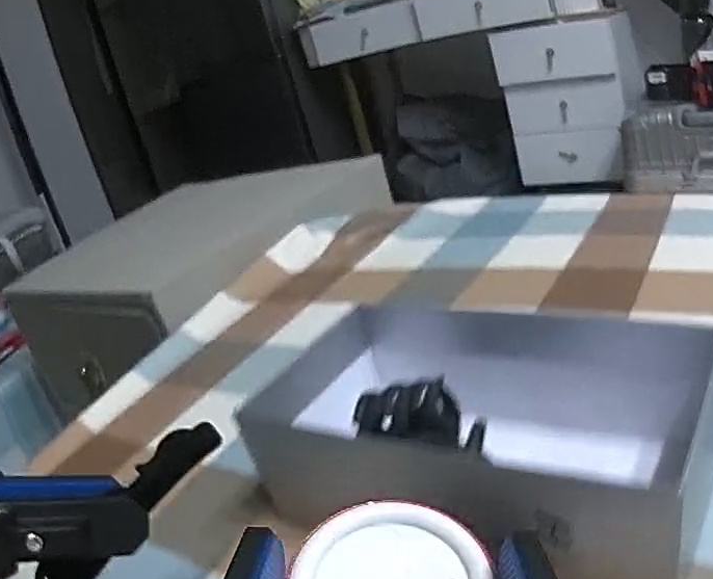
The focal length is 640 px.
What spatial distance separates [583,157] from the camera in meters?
1.689

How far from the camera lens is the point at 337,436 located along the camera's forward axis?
227 millimetres

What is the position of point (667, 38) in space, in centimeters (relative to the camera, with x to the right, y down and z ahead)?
(94.1, -81.3, 172.6)

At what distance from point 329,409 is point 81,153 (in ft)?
9.729

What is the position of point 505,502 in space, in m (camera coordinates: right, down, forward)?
(0.047, 0.067, 0.191)

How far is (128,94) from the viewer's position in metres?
2.544

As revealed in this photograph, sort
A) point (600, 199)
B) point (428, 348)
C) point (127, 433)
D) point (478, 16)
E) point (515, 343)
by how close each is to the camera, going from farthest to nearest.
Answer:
point (478, 16) → point (600, 199) → point (127, 433) → point (428, 348) → point (515, 343)

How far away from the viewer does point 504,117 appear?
6.548ft

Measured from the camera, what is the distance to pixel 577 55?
155.7 centimetres

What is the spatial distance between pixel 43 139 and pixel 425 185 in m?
2.076

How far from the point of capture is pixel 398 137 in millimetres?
2134

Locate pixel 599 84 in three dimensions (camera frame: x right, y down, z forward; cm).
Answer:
(63.1, -56.3, 156.7)

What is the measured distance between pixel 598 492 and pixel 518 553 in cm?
7.7

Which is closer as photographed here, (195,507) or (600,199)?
(195,507)

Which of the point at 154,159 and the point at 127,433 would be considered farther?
the point at 154,159

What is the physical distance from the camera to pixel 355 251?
0.601 m

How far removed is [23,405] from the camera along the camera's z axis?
34.11 inches

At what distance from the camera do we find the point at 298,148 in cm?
214.7

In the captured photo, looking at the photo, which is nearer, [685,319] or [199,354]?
[685,319]

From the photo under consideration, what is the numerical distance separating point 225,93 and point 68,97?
104.9 centimetres

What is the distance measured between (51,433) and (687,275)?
2.940ft

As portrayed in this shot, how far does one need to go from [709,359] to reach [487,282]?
0.804 feet

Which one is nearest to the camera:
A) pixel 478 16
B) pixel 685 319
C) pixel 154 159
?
pixel 685 319
